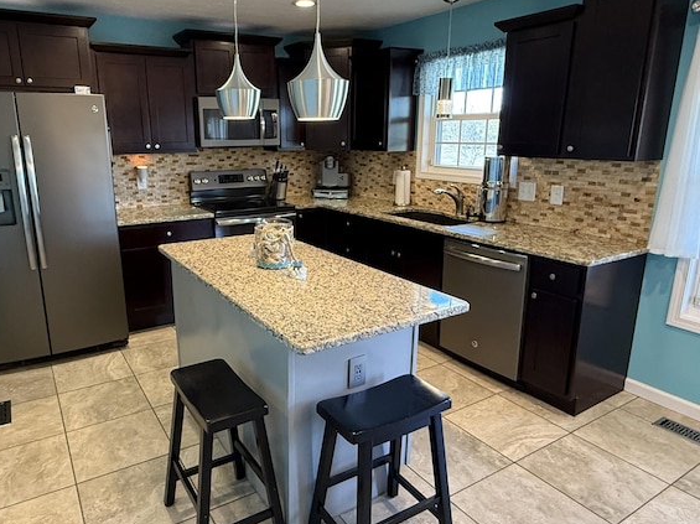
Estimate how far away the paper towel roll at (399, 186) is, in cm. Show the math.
Edge pixels: (400, 169), (400, 206)
Real size ≈ 31.8 cm
Size in the image = 206 − 169 = 37 px
Focal length ≈ 480 px
Depth = focal length × real size ÷ size in the image = 480 × 31.8 ÷ 37 = 412.5 cm
